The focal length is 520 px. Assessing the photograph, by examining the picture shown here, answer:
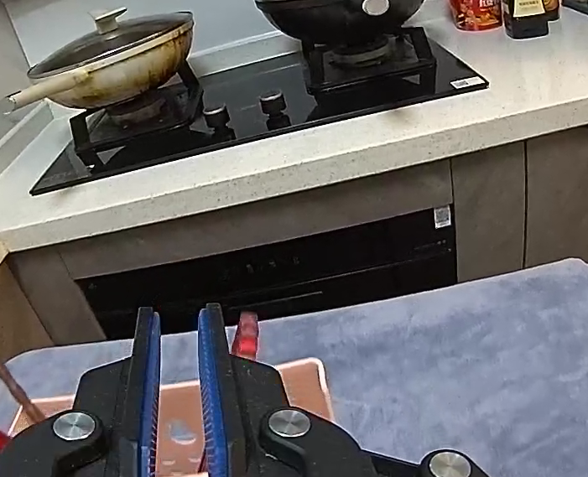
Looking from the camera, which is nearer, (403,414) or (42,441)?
(42,441)

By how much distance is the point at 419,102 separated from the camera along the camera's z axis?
2.400 feet

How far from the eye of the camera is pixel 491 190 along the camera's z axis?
28.06 inches

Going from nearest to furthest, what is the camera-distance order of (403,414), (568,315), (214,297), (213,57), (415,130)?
(403,414)
(568,315)
(415,130)
(214,297)
(213,57)

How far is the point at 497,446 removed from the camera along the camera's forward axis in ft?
1.116

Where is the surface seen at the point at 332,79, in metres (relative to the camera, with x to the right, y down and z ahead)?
(0.072, -0.269, 0.861)

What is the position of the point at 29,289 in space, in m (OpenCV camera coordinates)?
(-0.429, 0.091, 0.772)

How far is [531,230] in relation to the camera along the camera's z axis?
0.753m

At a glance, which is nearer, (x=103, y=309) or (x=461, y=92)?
(x=461, y=92)

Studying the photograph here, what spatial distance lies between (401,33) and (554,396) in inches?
26.27

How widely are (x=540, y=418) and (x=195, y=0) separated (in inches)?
42.07

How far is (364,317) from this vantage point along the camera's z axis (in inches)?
19.30

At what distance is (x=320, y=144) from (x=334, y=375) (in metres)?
0.349

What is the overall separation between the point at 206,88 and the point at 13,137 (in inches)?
17.28

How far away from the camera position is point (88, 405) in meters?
0.085

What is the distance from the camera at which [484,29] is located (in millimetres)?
966

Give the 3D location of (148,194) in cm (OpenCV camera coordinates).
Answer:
(-19.8, -5.9, 68.6)

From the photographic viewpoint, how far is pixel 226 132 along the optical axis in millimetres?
801

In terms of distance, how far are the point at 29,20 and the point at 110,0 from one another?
216mm

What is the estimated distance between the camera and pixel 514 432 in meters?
0.346

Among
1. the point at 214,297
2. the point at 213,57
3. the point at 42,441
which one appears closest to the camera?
the point at 42,441

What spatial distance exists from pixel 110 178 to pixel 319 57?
0.418 meters
